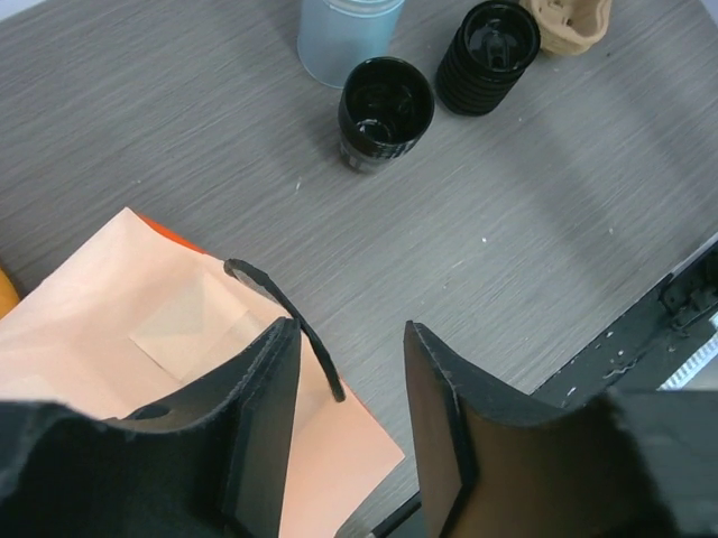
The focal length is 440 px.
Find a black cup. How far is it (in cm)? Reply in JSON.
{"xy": [387, 98], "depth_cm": 46.3}
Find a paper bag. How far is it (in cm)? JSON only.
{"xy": [193, 318], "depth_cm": 48.2}
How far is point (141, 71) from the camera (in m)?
0.50
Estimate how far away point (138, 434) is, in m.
0.04
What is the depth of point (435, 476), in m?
0.09
